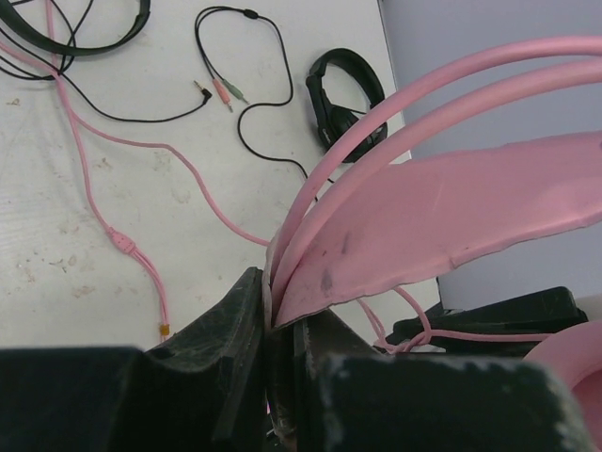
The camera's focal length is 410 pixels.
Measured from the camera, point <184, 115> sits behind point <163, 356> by 42.8 cm.
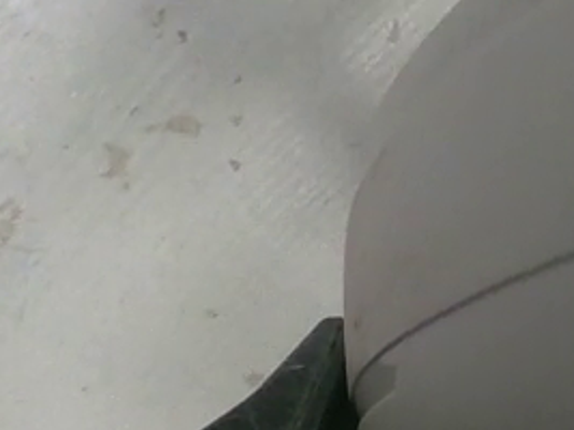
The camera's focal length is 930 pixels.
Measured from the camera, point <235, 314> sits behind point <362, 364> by 12.6 cm.
